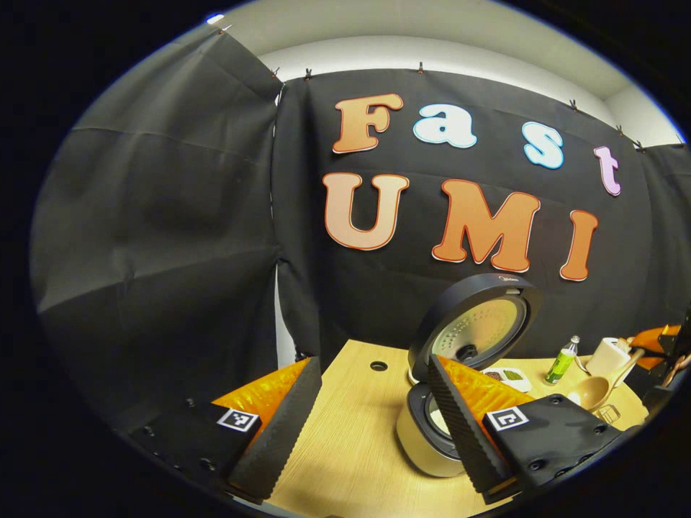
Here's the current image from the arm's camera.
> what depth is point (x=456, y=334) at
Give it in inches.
Approx. 12.3 in.
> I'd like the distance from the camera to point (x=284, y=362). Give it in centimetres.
Approx. 109.0 cm.
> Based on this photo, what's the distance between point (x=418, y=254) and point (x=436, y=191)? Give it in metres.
Approx. 0.255 m.
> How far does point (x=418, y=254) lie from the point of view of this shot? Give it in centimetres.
Approx. 75.3 cm.
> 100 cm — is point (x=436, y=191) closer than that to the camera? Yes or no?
Yes.
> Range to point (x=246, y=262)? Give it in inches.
Approx. 31.2 in.
